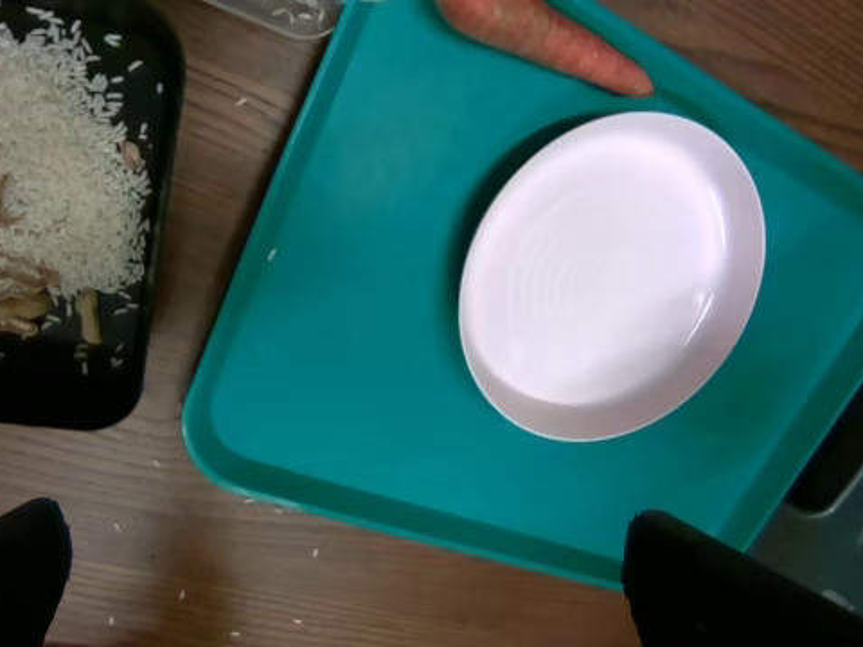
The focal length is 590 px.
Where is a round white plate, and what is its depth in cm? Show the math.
Pixel: (612, 272)
Opposite edges: (534, 432), (690, 120)
Size in the image = sqrt((690 - 534)**2 + (432 - 120)**2) = 349 px
Physical size ~ 18.8 cm
Distance = focal length * physical size / size in the image = 590 * 18.8 / 349 = 31.8 cm
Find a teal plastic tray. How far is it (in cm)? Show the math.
Pixel: (344, 425)
Opposite edges: (471, 550), (670, 53)
Size in the image = sqrt((670 - 471)**2 + (550 - 53)**2) = 535 px
Physical size ~ 30.5 cm
Distance = focal length * physical size / size in the image = 590 * 30.5 / 535 = 33.6 cm
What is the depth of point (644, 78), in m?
0.29
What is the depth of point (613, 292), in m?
0.34
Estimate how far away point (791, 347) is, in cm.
38.3
